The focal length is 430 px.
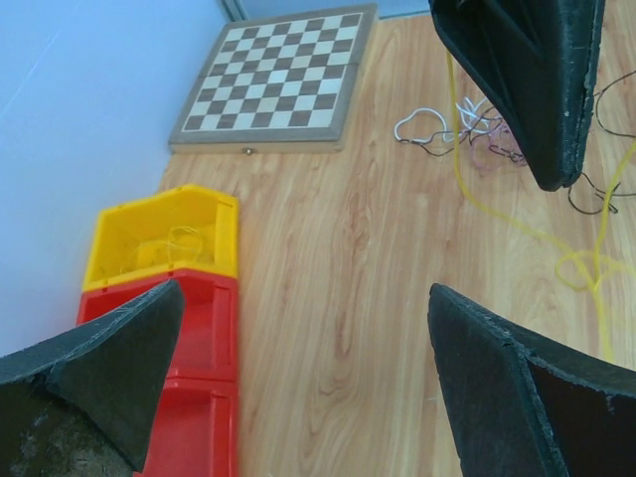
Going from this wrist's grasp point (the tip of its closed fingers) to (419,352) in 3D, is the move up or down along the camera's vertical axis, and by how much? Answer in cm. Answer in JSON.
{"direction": "down", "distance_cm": 9.6}

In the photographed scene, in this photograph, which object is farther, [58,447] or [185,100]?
[185,100]

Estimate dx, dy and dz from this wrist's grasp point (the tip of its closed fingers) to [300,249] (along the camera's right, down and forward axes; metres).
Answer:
(-0.017, -0.005, 0.388)

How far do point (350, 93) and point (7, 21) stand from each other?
41.4 centimetres

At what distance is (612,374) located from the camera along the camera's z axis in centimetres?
7.8

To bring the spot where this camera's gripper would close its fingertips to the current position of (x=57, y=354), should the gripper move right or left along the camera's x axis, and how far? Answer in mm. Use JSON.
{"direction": "left", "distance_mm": 46}

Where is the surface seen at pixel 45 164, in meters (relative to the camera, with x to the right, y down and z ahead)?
(-0.323, -0.088, 0.497)

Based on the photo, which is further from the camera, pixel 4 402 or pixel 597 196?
pixel 597 196

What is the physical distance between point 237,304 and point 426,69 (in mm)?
428

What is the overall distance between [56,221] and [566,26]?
55.5cm

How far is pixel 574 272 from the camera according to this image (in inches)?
16.92

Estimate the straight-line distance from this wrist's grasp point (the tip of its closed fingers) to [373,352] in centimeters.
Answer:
32.2

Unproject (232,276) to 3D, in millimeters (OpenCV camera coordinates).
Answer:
(-102, 45, 506)

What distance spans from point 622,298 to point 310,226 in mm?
337

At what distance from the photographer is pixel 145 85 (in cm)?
64.3

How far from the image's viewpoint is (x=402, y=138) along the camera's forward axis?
57.6 cm

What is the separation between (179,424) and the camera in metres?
0.467

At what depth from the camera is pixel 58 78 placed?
51.0cm

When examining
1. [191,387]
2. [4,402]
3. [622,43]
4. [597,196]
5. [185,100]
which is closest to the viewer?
[4,402]

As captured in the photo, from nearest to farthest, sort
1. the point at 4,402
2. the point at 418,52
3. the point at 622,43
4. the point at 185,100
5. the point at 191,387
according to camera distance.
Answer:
the point at 4,402, the point at 191,387, the point at 622,43, the point at 418,52, the point at 185,100

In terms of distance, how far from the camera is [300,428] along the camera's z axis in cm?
43.2

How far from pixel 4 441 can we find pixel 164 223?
55.0 centimetres

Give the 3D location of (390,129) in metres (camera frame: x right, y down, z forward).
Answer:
(0.098, -0.148, 0.589)

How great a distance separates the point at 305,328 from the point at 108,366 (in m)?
0.400

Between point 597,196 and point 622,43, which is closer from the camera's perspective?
point 597,196

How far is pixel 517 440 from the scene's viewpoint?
8.7 centimetres

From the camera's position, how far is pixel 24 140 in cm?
47.3
